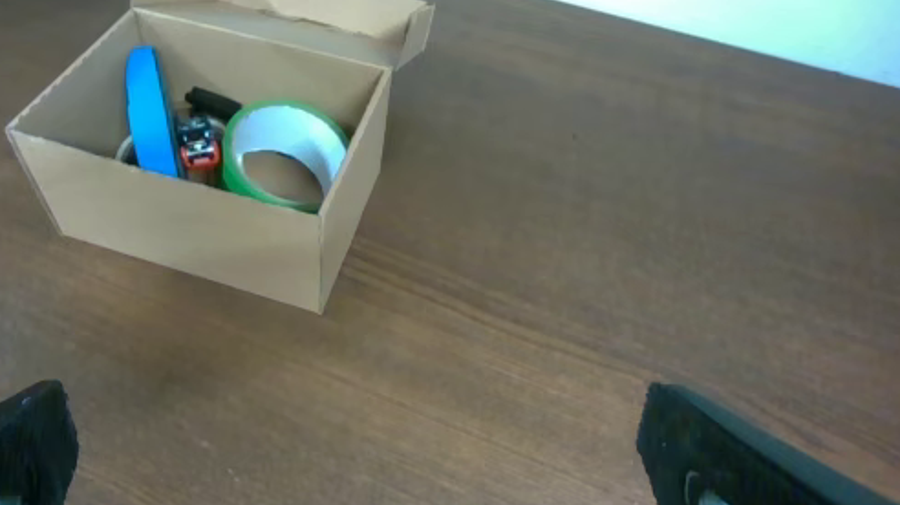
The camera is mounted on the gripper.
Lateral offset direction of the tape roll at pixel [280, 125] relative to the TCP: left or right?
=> Easy: left.
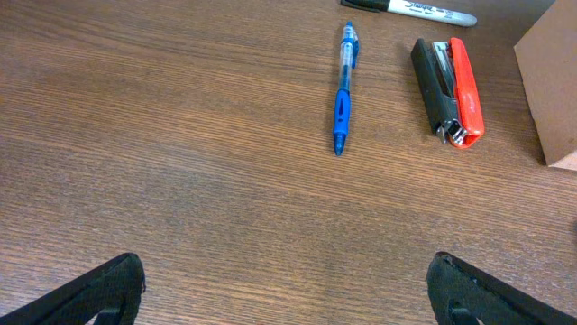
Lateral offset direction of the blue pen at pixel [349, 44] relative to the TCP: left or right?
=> Easy: right.
